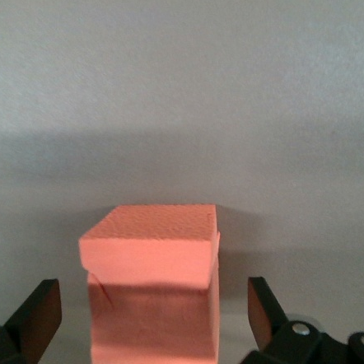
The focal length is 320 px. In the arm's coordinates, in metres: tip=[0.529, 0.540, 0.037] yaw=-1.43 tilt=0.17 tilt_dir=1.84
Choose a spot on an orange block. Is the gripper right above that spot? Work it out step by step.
Orange block: pixel (151, 294)
Spot straight below the gripper: (154, 283)
Offset right in the image ≈ 0.006 m
Offset up in the image ≈ 0.010 m (as if seen from straight overhead; perspective puts the point's pixel below the landing spot)
Image right, in the arm's axes = (cos(yaw), sin(yaw)) = (cos(-1.43), sin(-1.43)) = (0.140, -0.990)
Image up, in the arm's axes = (-sin(yaw), cos(yaw)) = (0.990, 0.140)
Move = offset right × image right + offset up × image up = 0.006 × (0.140, -0.990) + 0.010 × (0.990, 0.140) = (0.011, -0.005) m
New position = tip + move = (0.529, 0.540) + (0.011, -0.005) = (0.540, 0.535) m
Distance to move = √(0.011² + (-0.005)²) = 0.012 m
Lined up (within 0.02 m)? 0.012 < 0.02, so yes
